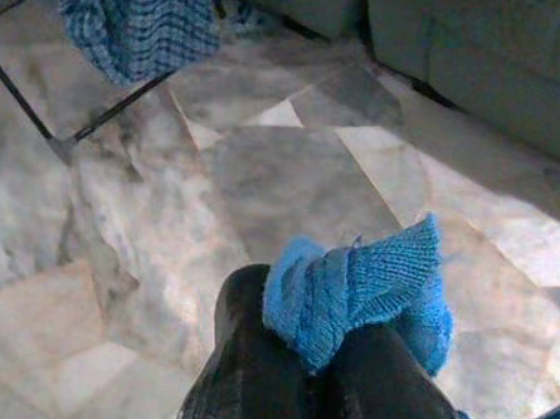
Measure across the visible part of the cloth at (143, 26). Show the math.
Actual size ≈ 18.8 cm
Endpoints: (66, 26), (215, 26)
Size in the image = 215 - 66 = 149 px
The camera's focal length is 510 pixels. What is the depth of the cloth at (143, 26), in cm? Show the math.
Distance = focal length · actual size / size in the image = 510 · 18.8 / 149 = 64.3 cm
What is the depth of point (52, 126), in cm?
110.3
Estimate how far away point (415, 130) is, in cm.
104.8
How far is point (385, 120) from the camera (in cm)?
106.8
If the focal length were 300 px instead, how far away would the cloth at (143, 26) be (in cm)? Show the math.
Distance = focal length · actual size / size in the image = 300 · 18.8 / 149 = 37.9 cm
